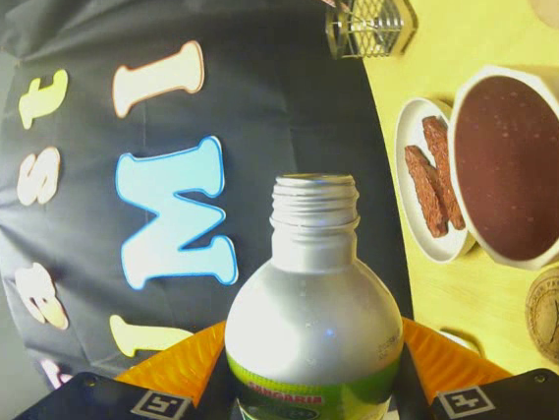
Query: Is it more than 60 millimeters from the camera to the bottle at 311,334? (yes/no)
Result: yes
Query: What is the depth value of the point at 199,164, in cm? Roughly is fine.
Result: 67 centimeters
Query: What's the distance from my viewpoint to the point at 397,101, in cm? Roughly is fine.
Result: 48 centimeters
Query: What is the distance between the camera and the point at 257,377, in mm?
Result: 93 millimeters
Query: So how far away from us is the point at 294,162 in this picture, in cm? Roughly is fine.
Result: 64 centimeters
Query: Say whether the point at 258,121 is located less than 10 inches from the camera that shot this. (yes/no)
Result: no
